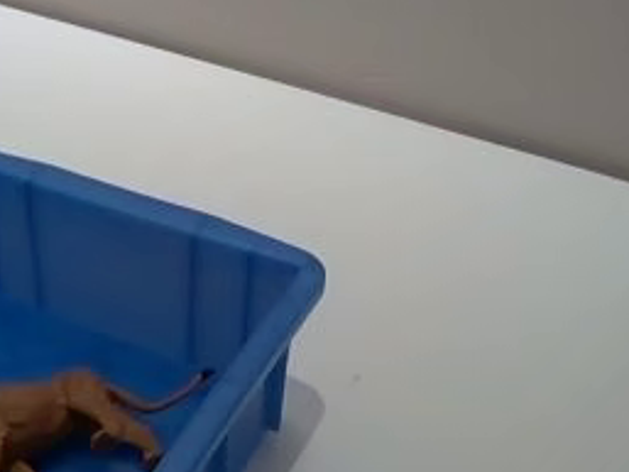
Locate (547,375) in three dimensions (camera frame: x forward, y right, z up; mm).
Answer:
(416, 97, -59)

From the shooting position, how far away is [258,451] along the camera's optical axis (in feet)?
1.192

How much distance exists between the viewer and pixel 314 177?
521mm

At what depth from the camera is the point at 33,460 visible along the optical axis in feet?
1.121

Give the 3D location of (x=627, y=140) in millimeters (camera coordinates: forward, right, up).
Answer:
(547, 168, 51)

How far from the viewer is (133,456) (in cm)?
35.1

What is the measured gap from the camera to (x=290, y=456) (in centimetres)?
36.4

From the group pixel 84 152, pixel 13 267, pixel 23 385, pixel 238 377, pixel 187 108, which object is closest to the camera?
pixel 238 377

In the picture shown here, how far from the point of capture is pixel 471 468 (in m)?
0.370

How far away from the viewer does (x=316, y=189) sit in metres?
0.513

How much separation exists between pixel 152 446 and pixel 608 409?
0.188 metres

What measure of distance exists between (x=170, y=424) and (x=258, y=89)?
281mm

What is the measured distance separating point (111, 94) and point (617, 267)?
299 mm

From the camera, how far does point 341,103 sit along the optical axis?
58.8 cm

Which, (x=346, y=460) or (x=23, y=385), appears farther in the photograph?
(x=346, y=460)

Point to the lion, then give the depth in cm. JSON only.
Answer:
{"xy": [25, 414], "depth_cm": 32.9}

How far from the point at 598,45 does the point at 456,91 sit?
8.2cm

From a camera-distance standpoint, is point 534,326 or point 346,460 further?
point 534,326
